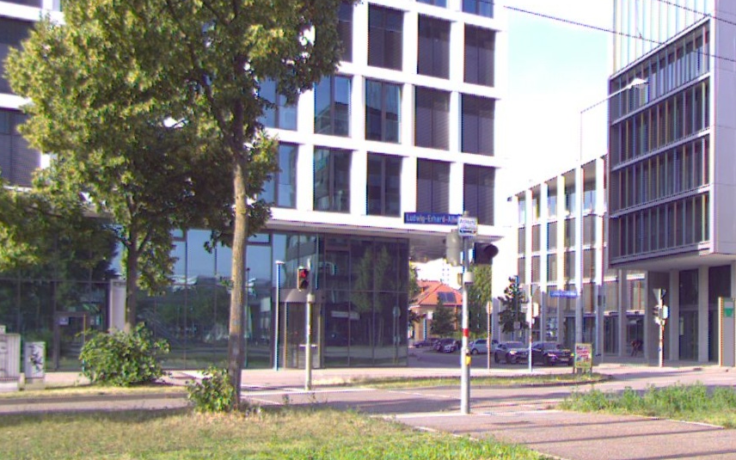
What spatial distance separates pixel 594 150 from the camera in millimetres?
77132

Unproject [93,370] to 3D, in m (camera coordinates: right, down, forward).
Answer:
(-7.17, 3.57, 22.85)

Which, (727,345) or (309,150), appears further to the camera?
(727,345)

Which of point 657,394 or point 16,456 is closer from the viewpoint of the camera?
point 16,456

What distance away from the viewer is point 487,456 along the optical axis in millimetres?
8376

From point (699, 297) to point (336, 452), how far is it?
5640 centimetres

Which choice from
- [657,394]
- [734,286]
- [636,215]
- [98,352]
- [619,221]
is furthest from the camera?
[619,221]

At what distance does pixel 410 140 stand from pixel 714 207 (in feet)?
71.3

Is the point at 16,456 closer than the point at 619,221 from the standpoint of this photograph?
Yes

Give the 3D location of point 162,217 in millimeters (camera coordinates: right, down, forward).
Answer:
(-5721, -301, 24681)

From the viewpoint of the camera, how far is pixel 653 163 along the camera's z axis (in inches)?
2307

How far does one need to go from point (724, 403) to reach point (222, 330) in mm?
8535

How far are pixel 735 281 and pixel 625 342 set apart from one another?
66.6ft

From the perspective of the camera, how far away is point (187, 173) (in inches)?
954

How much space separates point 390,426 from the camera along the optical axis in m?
10.9

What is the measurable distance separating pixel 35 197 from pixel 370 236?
73.8 feet

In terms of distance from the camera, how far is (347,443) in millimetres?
9450

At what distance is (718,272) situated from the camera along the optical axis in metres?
59.8

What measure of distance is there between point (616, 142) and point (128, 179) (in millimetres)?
48760

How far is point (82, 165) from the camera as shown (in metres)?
21.2

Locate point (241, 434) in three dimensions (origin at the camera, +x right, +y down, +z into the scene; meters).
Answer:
(-1.60, 2.51, 10.78)

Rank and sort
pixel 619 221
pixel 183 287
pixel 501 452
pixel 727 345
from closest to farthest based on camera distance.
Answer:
pixel 501 452 < pixel 183 287 < pixel 727 345 < pixel 619 221

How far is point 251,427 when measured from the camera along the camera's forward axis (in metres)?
11.3
